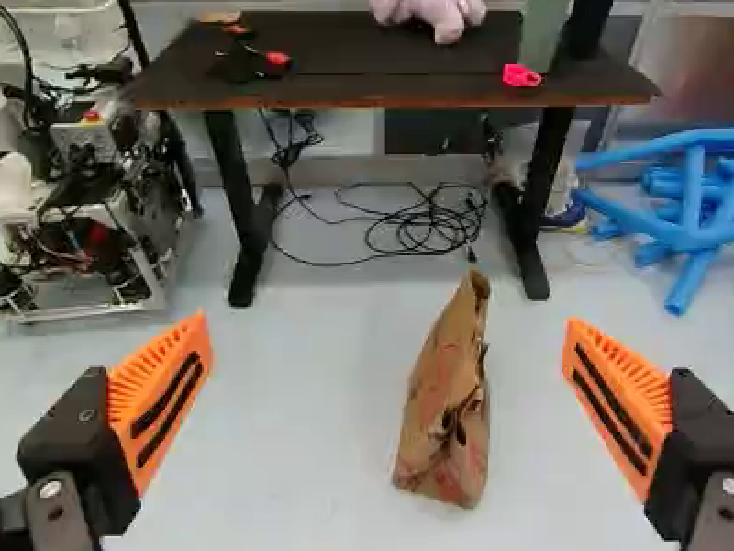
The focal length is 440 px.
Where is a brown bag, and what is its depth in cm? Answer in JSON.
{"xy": [446, 403], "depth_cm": 76.4}
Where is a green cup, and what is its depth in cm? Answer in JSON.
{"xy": [545, 22], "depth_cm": 88.3}
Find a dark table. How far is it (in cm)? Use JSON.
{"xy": [334, 54], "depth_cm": 104.4}
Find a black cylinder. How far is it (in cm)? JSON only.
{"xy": [588, 13], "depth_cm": 97.5}
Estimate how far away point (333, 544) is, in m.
0.848
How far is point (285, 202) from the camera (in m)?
1.692
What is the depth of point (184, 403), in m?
0.155
